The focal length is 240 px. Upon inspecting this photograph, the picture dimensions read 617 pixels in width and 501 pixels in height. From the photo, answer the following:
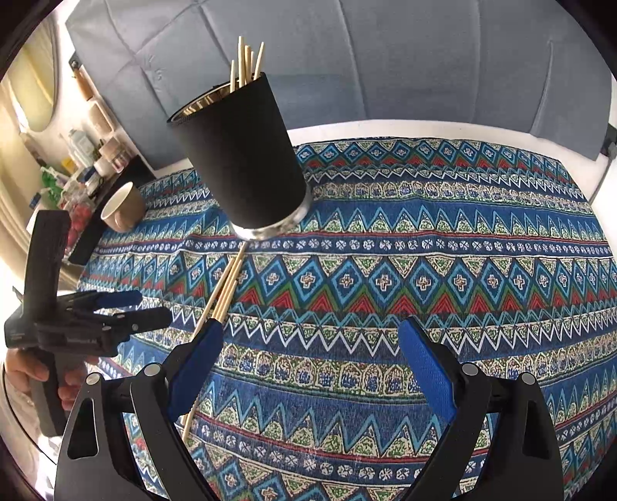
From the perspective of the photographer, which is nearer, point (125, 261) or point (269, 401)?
point (269, 401)

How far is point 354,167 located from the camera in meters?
0.304

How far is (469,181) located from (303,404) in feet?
1.009

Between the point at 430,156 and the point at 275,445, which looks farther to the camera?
the point at 430,156

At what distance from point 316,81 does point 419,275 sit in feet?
1.081

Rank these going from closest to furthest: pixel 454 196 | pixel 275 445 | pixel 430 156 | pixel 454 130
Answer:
pixel 275 445, pixel 454 196, pixel 430 156, pixel 454 130

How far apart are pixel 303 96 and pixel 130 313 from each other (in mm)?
391

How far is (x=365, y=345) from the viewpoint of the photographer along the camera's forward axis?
0.176 metres

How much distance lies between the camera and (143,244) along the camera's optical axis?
1.123 feet

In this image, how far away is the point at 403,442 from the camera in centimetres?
12.5

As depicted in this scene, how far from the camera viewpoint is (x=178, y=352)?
0.079 metres

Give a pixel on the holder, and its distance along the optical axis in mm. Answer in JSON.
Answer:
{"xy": [243, 151], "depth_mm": 187}

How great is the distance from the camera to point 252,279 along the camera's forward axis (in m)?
0.242

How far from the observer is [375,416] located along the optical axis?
0.472 ft

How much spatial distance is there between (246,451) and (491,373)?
0.213 meters

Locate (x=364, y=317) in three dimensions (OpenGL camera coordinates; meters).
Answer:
(0.048, -0.051, -0.192)

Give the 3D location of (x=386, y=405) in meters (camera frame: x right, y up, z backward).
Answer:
(0.060, -0.112, -0.146)

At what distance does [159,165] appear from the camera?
521 mm
